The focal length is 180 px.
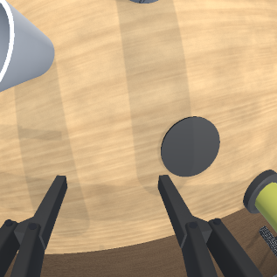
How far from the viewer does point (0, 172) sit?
0.22 m

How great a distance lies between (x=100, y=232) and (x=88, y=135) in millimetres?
176

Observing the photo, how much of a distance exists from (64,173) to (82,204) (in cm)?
5.9

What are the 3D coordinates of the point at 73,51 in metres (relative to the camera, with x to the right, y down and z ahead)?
(-0.071, -0.098, 0.181)

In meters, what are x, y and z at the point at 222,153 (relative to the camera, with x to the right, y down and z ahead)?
(0.124, 0.022, 0.252)

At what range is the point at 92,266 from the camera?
1.33m

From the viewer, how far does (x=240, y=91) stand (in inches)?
8.76

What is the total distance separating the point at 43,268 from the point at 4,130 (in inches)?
73.60

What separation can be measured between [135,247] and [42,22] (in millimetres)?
1483

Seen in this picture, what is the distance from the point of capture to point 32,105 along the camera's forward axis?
195mm

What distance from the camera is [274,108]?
9.41 inches

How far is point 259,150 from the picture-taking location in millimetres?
262

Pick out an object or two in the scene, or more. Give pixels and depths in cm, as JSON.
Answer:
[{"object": "coaster", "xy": [190, 146], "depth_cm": 23.6}]

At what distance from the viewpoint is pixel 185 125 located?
0.23m

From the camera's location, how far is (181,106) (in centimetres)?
22.0
